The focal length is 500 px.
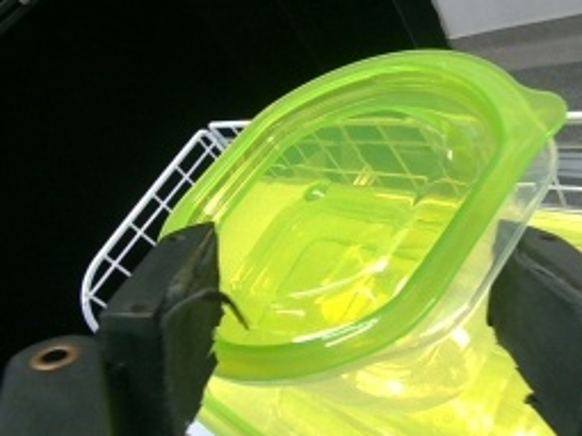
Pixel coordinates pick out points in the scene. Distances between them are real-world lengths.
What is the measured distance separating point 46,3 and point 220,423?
1.146 m

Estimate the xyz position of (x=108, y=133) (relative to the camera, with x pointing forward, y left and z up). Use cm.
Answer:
(120.4, 43.2, 20.0)

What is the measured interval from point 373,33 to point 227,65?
41.7cm

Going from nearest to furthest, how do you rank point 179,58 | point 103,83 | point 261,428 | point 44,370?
1. point 44,370
2. point 261,428
3. point 103,83
4. point 179,58

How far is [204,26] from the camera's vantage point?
4.399 ft

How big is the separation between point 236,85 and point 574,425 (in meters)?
1.440

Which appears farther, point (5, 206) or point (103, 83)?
point (103, 83)

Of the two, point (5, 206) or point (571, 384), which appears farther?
point (5, 206)

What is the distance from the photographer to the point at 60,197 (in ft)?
3.773

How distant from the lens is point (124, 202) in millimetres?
1256

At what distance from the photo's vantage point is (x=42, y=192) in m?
1.121

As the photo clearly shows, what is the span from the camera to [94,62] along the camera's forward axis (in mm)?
1156

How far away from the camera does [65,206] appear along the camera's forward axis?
1.161 metres

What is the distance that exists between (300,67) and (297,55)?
3.7 cm

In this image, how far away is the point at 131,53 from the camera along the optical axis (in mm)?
1211

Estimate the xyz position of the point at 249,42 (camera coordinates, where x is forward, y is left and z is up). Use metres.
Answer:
(1.385, 0.111, 0.484)

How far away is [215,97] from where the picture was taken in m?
1.395

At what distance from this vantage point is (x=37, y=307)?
3.780 feet

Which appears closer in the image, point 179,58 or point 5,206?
point 5,206

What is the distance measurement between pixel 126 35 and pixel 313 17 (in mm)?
490

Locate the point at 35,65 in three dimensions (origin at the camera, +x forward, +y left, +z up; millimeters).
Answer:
(1072, 536, 321)

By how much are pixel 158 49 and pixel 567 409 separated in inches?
51.91

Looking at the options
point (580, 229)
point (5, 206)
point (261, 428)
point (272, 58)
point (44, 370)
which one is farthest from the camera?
point (272, 58)
